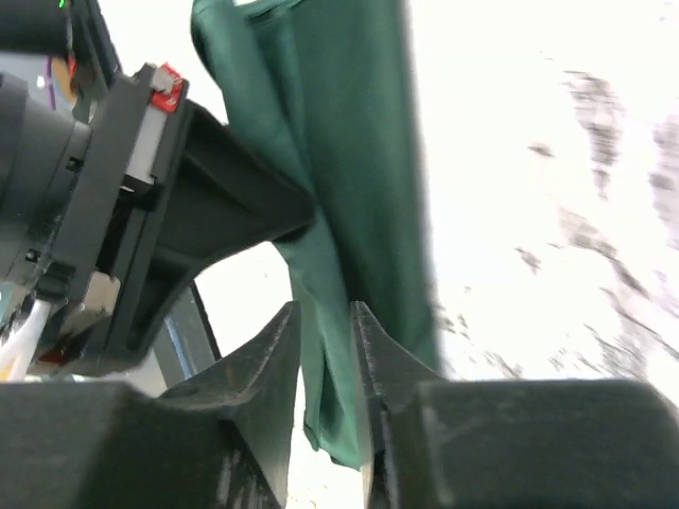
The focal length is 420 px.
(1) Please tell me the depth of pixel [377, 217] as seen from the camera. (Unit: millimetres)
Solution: The depth is 193 mm.
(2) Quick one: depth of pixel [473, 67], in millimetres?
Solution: It's 153 mm away.
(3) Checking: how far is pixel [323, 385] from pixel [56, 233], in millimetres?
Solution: Just about 153 mm.
